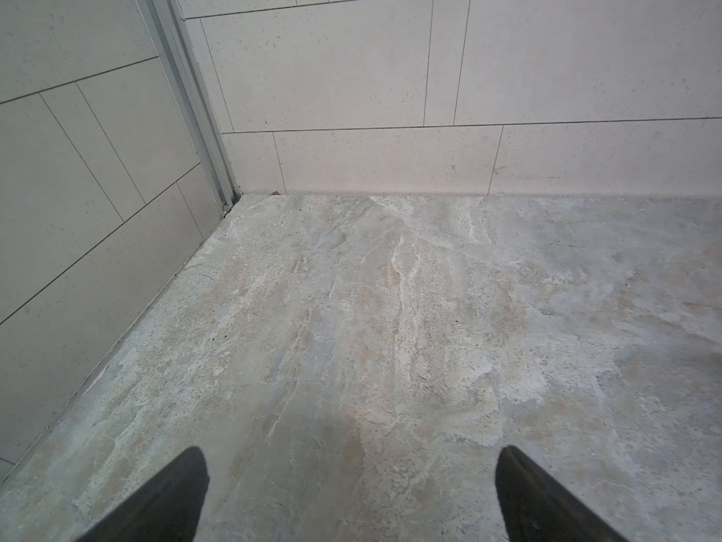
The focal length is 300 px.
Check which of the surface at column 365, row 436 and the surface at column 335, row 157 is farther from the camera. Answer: It's the surface at column 335, row 157.
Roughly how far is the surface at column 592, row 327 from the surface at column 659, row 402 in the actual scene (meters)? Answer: Somewhere around 0.061 metres.
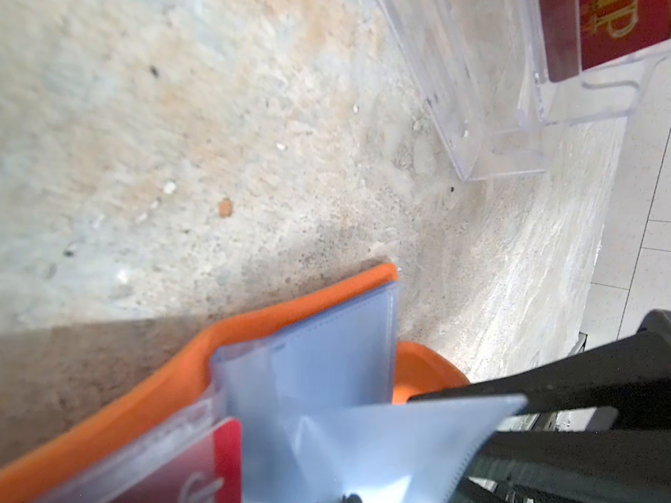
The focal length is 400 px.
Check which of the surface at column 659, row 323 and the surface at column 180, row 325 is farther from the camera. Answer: It's the surface at column 659, row 323.
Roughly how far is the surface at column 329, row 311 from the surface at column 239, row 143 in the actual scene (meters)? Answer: Somewhere around 0.047 metres.
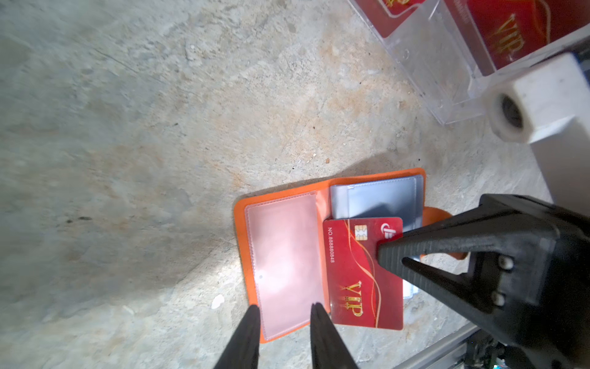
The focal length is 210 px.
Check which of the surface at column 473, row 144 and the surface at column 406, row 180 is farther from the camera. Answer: It's the surface at column 473, row 144.
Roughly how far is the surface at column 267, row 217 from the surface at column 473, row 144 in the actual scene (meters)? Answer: Somewhere around 0.257 metres.
